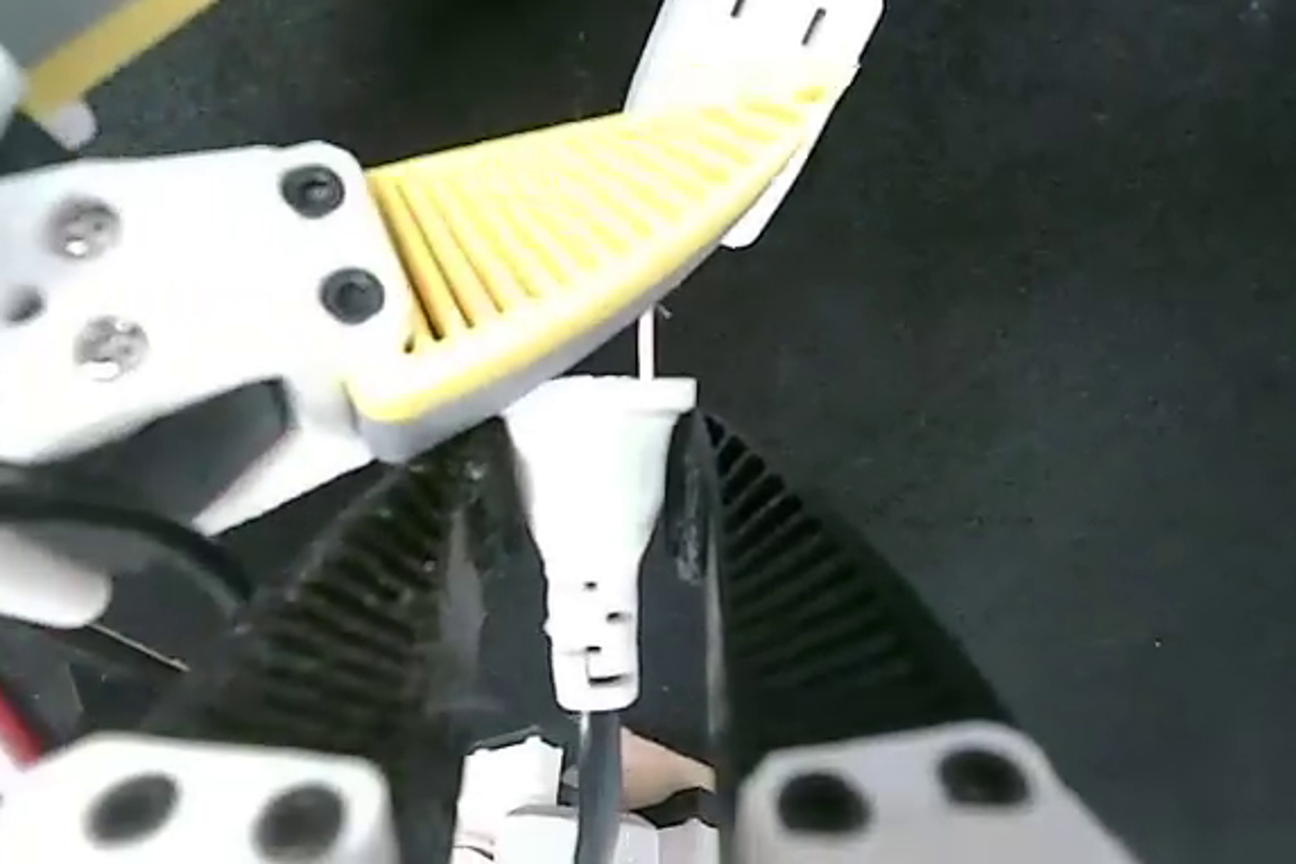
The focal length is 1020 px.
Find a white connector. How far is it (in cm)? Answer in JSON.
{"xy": [589, 435], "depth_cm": 13.1}
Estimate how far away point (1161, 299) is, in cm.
20.2
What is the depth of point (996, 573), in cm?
23.9
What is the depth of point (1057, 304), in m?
0.203
